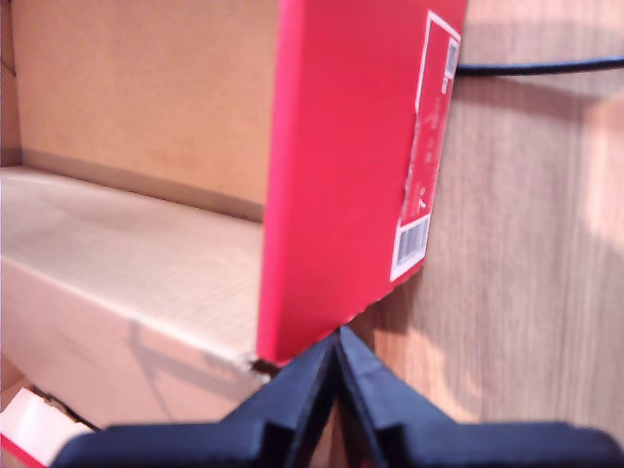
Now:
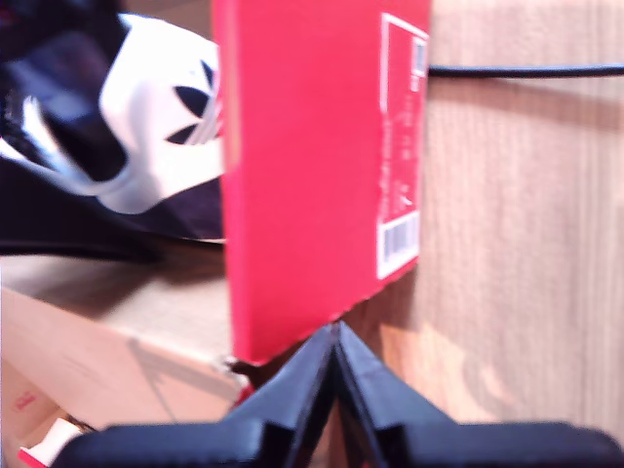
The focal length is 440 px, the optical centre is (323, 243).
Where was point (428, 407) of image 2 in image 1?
on the gripper
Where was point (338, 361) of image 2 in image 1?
on the gripper
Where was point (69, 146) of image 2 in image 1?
moved
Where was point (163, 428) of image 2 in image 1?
on the gripper
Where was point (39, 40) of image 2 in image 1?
out of view
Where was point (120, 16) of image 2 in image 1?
out of view
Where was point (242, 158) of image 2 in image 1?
moved
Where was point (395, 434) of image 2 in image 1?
on the gripper
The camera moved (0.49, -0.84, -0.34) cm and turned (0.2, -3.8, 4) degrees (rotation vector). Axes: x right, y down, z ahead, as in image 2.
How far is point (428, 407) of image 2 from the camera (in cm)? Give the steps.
Same point in image 1: it moves with the camera, so can't triangulate
Estimated depth ≈ 8.4 cm
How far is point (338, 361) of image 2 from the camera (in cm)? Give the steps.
Same point in image 1: it moves with the camera, so can't triangulate
Estimated depth ≈ 11.1 cm
